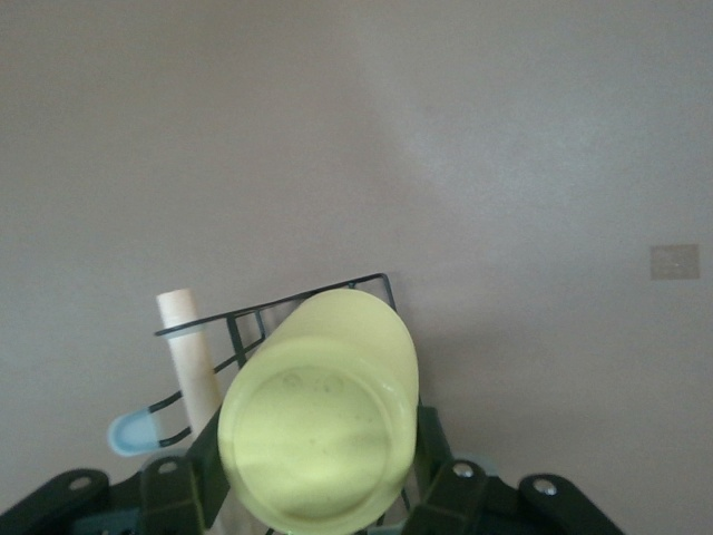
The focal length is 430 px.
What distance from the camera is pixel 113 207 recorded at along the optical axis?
1.229ft

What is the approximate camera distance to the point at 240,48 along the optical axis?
35.0 centimetres

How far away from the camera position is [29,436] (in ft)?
1.30

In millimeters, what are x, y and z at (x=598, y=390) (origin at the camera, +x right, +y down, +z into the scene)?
(169, 86, 301)

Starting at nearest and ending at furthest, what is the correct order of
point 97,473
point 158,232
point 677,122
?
point 97,473
point 677,122
point 158,232

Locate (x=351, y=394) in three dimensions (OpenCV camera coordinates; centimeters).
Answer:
(-0.2, 3.4, 11.9)

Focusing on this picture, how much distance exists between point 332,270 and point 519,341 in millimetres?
149

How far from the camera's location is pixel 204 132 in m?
0.36

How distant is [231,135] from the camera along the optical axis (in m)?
0.35

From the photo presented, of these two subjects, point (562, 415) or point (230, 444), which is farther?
point (562, 415)

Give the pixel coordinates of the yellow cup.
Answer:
(323,430)

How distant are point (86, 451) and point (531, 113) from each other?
0.47 metres

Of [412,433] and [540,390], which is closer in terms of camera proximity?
[412,433]

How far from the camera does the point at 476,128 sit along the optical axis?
31.6cm

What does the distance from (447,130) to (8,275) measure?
1.358 feet

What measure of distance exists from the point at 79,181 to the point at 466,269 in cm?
34.3

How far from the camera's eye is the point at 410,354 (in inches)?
6.52

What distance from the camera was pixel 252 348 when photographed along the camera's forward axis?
0.35 meters
